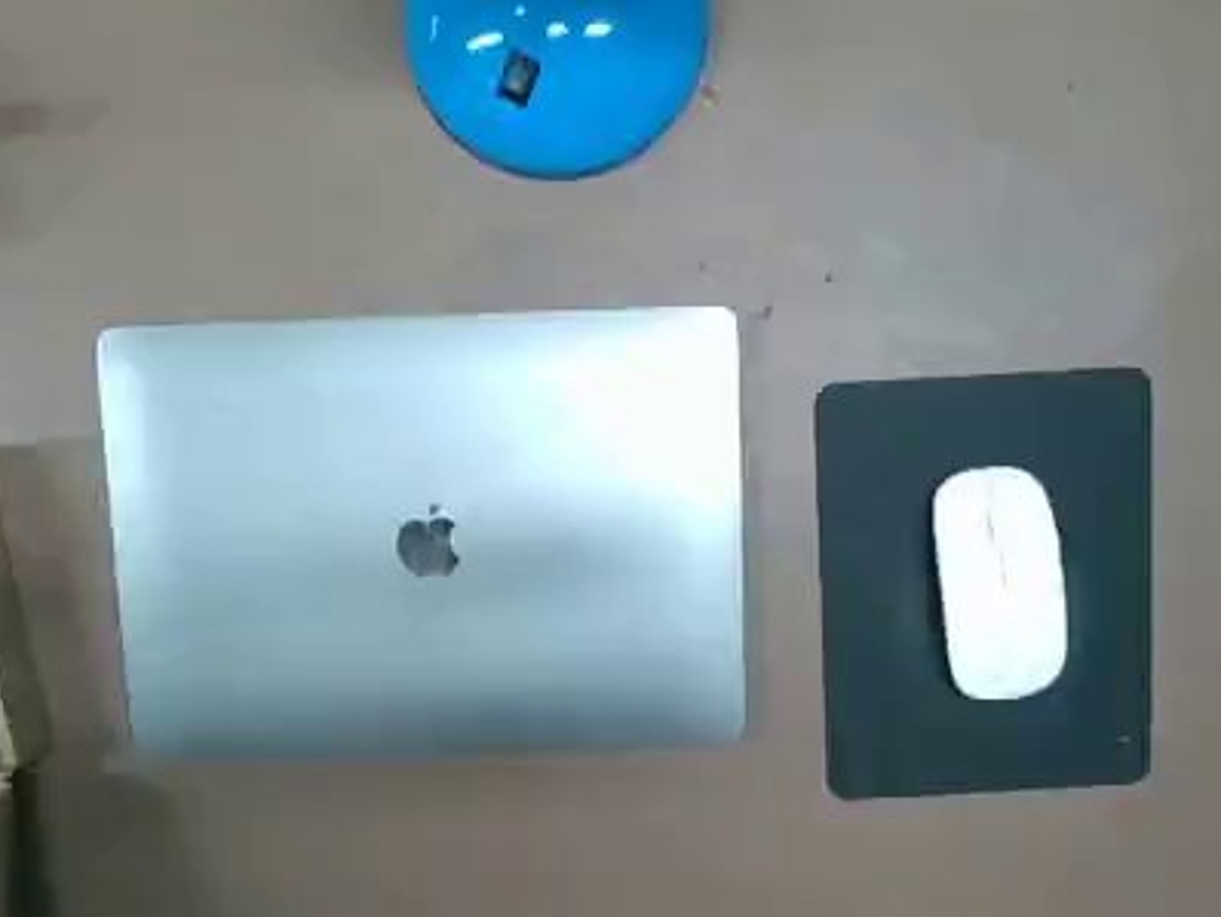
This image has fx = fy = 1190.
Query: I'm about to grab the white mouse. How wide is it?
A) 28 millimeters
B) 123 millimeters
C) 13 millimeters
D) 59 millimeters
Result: D
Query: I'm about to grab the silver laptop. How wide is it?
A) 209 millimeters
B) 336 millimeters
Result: A
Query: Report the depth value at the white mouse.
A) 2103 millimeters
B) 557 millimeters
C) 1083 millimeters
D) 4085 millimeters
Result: B
